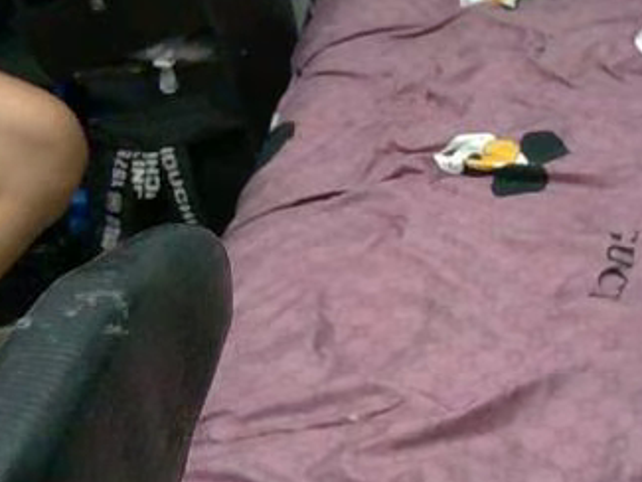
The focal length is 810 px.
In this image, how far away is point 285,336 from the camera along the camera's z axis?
61.5cm

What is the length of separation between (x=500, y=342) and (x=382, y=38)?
1.979 ft

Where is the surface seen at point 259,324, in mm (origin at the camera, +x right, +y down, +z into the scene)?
(-46, 65, 636)

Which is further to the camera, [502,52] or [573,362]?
[502,52]

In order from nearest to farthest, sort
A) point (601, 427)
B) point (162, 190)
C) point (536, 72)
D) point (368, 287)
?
point (601, 427)
point (368, 287)
point (536, 72)
point (162, 190)

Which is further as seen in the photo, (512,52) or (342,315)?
(512,52)

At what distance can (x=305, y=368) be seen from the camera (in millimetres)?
578

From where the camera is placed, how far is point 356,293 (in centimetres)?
64.3

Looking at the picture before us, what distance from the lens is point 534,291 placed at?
1.943ft

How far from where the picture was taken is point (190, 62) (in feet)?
3.900

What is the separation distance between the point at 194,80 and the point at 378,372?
2.480 ft

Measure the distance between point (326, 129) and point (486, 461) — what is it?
49.6cm

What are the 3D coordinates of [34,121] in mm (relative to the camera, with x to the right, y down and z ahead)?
(-313, -133, 935)

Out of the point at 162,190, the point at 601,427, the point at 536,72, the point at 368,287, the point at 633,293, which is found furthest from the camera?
the point at 162,190

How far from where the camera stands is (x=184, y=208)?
1201 millimetres

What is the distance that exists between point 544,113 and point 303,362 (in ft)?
1.352

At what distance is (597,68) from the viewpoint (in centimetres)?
88.1

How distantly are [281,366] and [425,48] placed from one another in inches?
22.41

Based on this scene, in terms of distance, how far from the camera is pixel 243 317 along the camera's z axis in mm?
650

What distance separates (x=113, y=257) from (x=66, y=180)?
927 millimetres

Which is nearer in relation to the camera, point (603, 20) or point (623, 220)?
point (623, 220)

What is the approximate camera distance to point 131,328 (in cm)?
7.4

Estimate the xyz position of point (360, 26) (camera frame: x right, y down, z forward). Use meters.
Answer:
(0.053, -0.289, 1.078)
